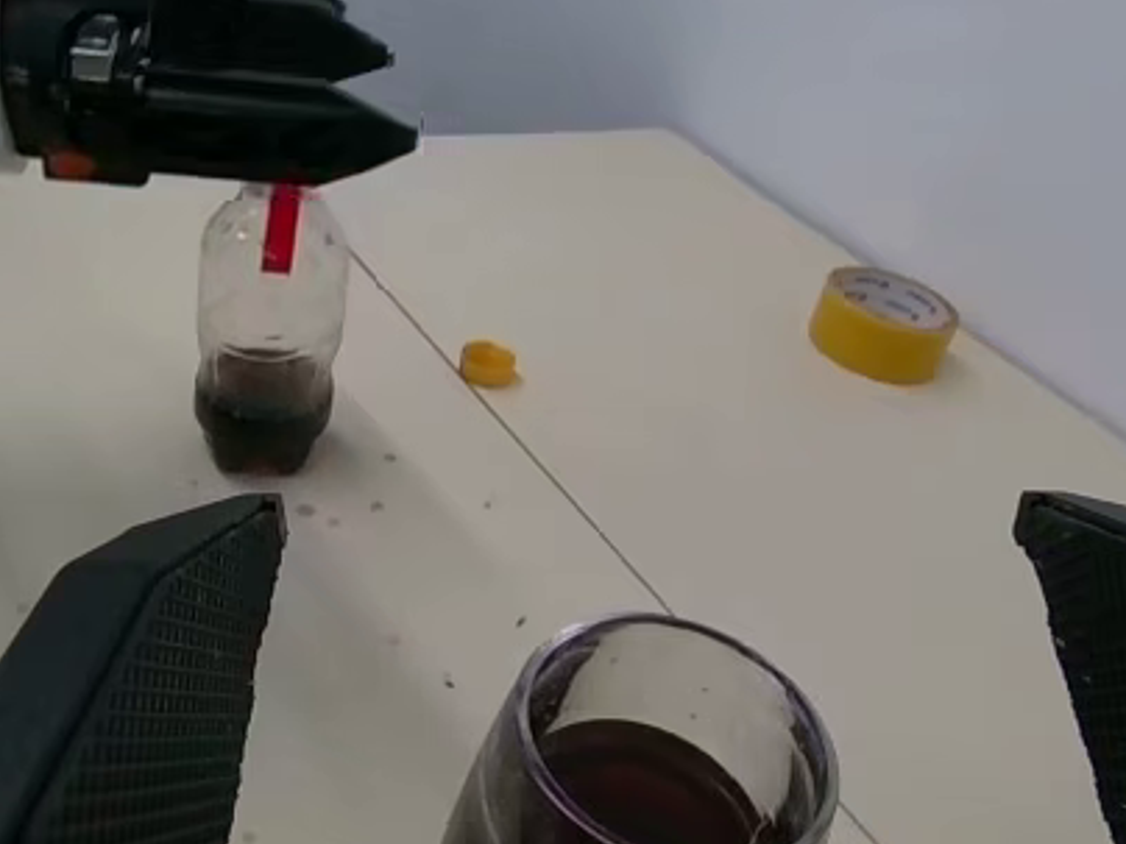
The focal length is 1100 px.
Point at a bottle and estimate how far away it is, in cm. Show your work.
Position in the image: (263, 327)
Endpoints: (195, 326), (340, 334)
Size in the image = sqrt((340 - 195)^2 + (334 - 326)^2) = 145 px
Actual size: about 6.2 cm
Depth = focal length * actual size / size in the image = 1100 * 6.2 / 145 = 47.0 cm
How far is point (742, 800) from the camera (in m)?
0.224
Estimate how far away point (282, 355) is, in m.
0.468
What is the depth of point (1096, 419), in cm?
71.8
